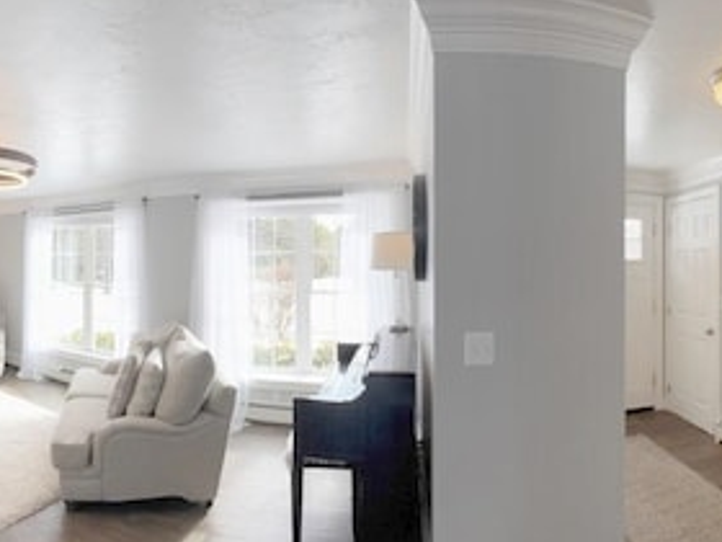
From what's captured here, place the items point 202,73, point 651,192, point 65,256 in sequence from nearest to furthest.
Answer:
point 202,73 < point 651,192 < point 65,256

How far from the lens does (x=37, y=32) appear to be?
8.76 ft

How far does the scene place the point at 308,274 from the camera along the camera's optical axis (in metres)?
5.81

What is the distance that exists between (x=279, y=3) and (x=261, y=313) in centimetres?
396

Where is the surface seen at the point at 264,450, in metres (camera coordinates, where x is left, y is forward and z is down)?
(0.68, 4.75, 1.35)

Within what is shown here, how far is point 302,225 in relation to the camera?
581 cm

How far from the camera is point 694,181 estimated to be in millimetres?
4715

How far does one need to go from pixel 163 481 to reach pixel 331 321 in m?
2.42

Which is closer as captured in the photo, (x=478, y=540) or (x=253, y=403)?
(x=478, y=540)

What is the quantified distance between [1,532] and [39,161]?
10.2 feet

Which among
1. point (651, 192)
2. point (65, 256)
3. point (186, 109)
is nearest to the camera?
point (186, 109)

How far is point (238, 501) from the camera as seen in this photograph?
3603 mm

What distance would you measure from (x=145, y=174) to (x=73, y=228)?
2.03 m

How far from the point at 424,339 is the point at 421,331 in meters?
0.23

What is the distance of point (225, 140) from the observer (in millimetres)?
4538

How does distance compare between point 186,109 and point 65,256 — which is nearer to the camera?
point 186,109

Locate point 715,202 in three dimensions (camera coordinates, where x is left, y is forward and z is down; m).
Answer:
(-2.70, 4.44, -0.51)

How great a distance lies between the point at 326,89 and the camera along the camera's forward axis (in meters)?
3.27

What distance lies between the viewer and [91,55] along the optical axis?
114 inches

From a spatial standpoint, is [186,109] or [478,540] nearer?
[478,540]

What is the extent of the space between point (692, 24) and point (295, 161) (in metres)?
3.50

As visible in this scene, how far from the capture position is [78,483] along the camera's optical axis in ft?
11.5

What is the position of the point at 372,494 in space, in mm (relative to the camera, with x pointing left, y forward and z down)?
(-67, 2566, 931)
